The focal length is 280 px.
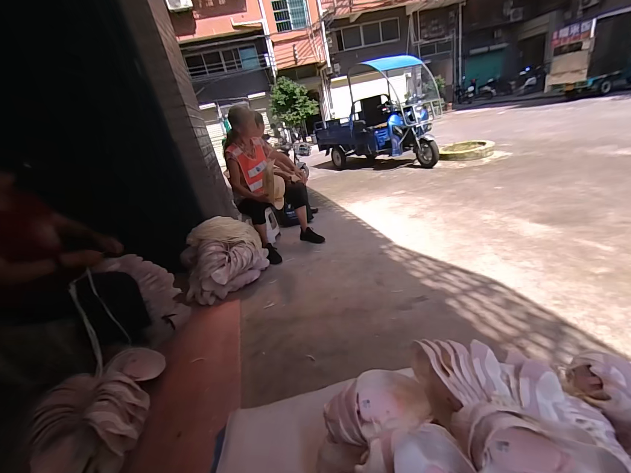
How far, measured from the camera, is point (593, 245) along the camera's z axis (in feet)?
5.62

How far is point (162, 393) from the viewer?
1.11 meters

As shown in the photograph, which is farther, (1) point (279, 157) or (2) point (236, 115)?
(1) point (279, 157)

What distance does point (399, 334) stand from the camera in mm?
1236

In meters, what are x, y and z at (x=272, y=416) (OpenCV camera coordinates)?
(-0.136, 0.568, 0.872)

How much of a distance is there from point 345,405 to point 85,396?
0.97 meters

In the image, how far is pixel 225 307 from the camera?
1.60 meters

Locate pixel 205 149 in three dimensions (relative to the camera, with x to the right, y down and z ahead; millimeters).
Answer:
(-817, -647, 2051)

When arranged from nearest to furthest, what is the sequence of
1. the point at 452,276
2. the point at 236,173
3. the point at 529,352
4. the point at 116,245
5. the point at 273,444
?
the point at 273,444, the point at 529,352, the point at 116,245, the point at 452,276, the point at 236,173

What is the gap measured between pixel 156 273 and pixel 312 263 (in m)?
0.99

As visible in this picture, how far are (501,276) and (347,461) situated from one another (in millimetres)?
1323

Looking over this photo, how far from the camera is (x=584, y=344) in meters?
1.07

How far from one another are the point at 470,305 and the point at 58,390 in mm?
1783

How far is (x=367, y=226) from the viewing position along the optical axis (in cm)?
252.0

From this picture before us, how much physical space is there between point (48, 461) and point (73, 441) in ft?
0.23

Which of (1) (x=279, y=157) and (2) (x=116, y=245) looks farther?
(1) (x=279, y=157)

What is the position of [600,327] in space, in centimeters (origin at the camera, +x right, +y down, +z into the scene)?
(118.4, 37.8, 114.9)

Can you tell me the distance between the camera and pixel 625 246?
1713 millimetres

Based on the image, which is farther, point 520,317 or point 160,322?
point 160,322

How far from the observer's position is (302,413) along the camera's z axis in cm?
86.9

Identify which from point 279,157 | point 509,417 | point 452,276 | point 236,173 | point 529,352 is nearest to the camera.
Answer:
point 509,417

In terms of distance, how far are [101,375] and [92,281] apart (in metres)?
0.40

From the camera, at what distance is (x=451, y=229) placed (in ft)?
7.28
